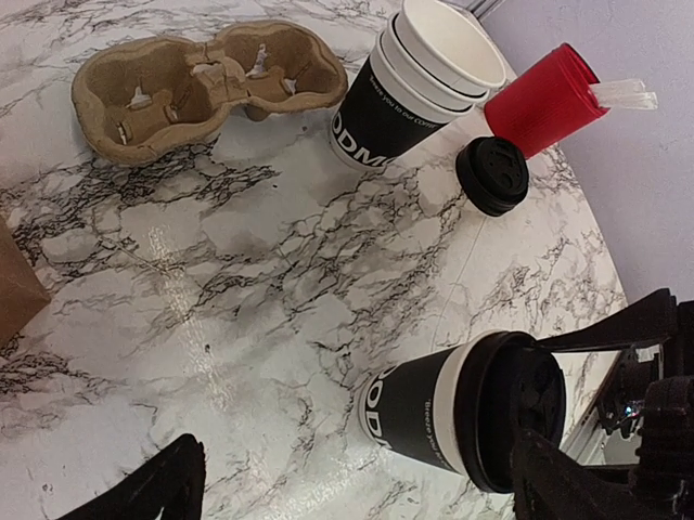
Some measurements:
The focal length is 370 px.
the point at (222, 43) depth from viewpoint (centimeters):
24.0
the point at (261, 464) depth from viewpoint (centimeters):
20.9
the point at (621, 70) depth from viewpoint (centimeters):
48.2
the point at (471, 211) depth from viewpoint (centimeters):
37.9
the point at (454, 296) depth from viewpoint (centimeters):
32.9
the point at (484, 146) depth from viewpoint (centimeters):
36.8
